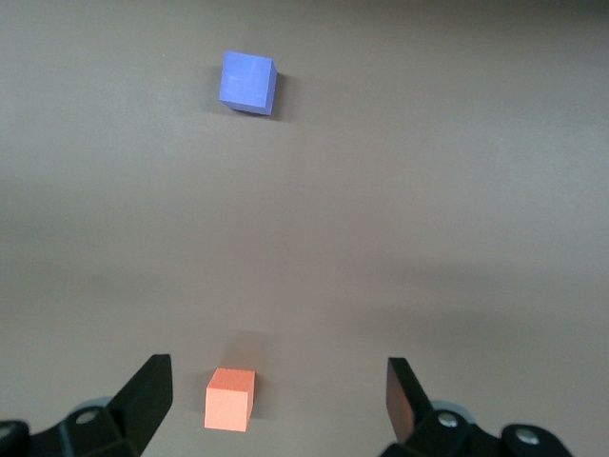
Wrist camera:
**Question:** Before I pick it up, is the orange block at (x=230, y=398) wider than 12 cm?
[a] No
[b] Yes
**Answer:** [a] No

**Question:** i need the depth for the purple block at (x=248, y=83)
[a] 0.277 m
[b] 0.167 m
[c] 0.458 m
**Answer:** [c] 0.458 m

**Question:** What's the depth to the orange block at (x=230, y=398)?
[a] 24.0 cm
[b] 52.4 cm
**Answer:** [b] 52.4 cm

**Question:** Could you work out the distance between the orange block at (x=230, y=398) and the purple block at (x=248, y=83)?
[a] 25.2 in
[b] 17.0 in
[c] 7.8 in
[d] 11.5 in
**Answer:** [b] 17.0 in

